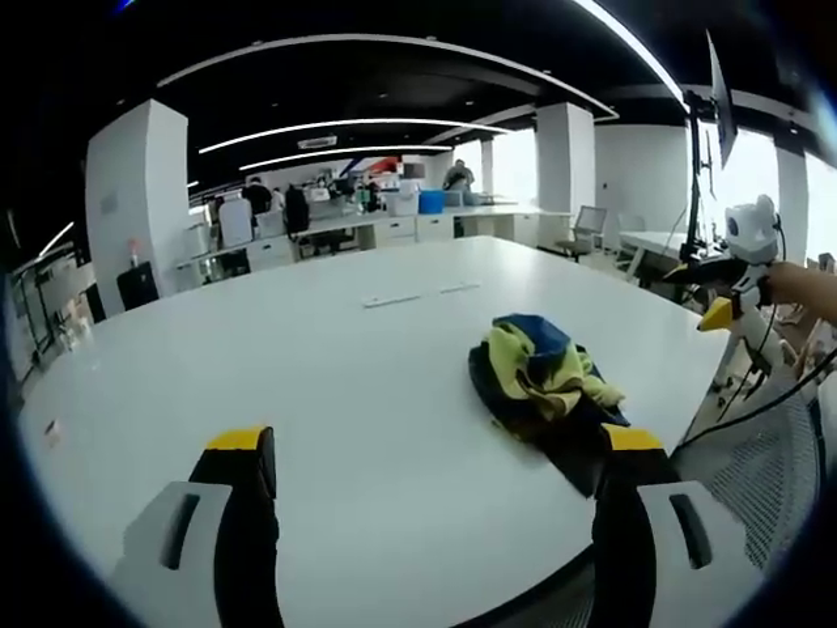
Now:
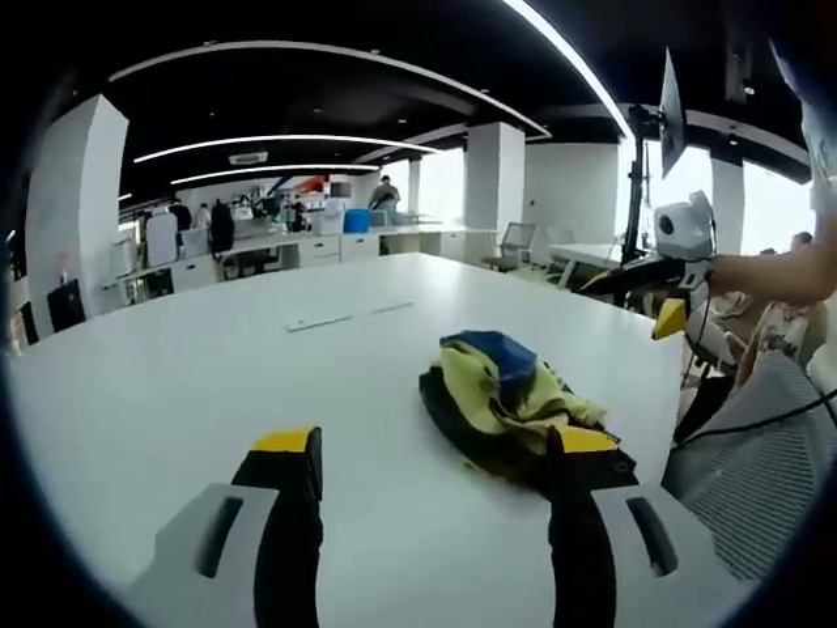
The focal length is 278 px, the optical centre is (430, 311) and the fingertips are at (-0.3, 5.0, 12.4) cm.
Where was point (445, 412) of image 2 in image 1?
[486, 382]
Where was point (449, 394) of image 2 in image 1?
[491, 367]
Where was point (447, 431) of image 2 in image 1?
[487, 399]
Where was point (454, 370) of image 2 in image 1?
[498, 347]
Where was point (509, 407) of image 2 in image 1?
[536, 380]
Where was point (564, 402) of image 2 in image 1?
[582, 381]
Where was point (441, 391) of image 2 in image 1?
[485, 364]
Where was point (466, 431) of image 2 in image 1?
[500, 398]
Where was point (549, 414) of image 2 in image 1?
[568, 389]
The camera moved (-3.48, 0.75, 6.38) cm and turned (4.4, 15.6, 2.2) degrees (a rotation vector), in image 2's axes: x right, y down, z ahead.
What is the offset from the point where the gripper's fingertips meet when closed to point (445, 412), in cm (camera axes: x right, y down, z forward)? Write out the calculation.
Same point in image 1: (486, 382)
Lens distortion: small
With the camera's turn undone = (486, 382) rotated by (-4.4, -15.6, -2.2) degrees = (413, 403)
Disparity in x = 413 − 445 = -32 px
Pixels from centre = 413 − 430 = -17 px
Depth = (focal length × move right − pixels from centre × move ahead) / disparity = (278 × (-3.48) − (-17) × 6.38) / (-32) = (-967.44 − (-108.46)) / (-32) = -858.98 / (-32) = 26.8 cm
Right of the camera ≈ 1.5 cm
Down from the camera ≈ 10.2 cm
Offset = (right, down, depth) − fingertips = (1.5, 10.2, 26.8) − (-0.3, 5.0, 12.4) = (1.8, 5.2, 14.4) cm
Would closing now pinch that exact spot? no
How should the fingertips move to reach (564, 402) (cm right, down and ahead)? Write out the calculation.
Same point in image 1: (582, 381)
Lens distortion: too large to triangulate
Depth by eye ≈ 24.0 cm
Right of the camera ≈ 13.1 cm
Down from the camera ≈ 8.9 cm
Offset = (right, down, depth) − fingertips = (13.1, 8.9, 24.0) − (-0.3, 5.0, 12.4) = (13.4, 3.9, 11.6) cm
Would closing now pinch that exact spot? no
